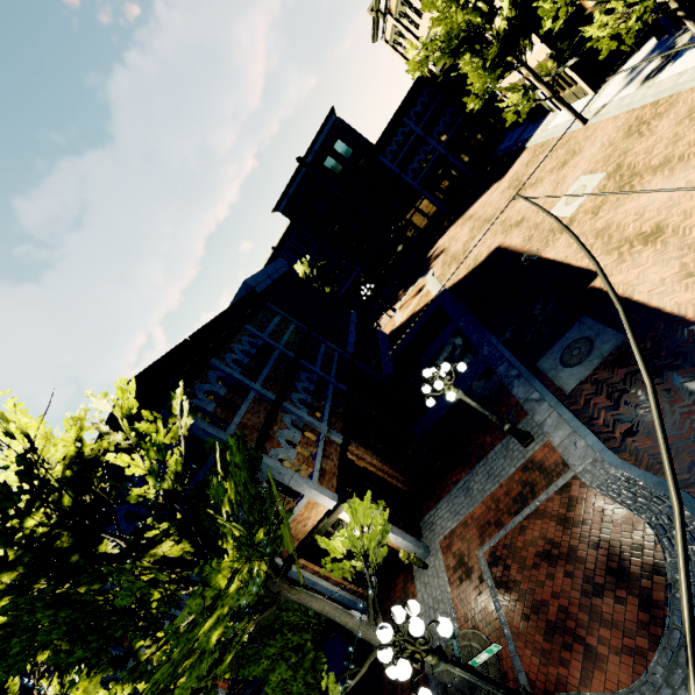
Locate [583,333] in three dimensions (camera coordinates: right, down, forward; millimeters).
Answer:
(7044, -404, 10962)

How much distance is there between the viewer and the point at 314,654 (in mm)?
6817

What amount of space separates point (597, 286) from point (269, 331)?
42.6ft

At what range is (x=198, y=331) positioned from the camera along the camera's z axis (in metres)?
13.0

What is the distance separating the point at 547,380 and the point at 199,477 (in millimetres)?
10575

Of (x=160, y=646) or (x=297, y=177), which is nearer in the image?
(x=160, y=646)

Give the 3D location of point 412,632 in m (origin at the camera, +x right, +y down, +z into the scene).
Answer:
(0.95, 4.14, 5.28)

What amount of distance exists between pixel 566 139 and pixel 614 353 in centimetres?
1774

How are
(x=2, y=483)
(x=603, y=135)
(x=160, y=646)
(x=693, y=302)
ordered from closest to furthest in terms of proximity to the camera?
(x=2, y=483), (x=160, y=646), (x=693, y=302), (x=603, y=135)

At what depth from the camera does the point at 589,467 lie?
26.8 feet

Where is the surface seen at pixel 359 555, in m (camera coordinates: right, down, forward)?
(0.25, 4.37, 7.68)

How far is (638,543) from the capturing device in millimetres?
6597

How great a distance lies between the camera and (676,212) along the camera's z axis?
10.6 meters

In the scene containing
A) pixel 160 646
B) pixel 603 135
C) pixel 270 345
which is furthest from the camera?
pixel 603 135

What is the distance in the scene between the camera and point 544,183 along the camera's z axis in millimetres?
20427

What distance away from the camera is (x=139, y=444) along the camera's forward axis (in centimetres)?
618

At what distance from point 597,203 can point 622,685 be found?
1510cm

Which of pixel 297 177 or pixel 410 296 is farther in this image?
pixel 297 177

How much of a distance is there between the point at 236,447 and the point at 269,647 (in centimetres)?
380

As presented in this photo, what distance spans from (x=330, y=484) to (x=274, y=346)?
715 centimetres

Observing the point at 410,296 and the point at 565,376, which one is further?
the point at 410,296

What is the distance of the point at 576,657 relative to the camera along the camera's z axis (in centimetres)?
633

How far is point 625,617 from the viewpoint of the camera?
6.12 metres
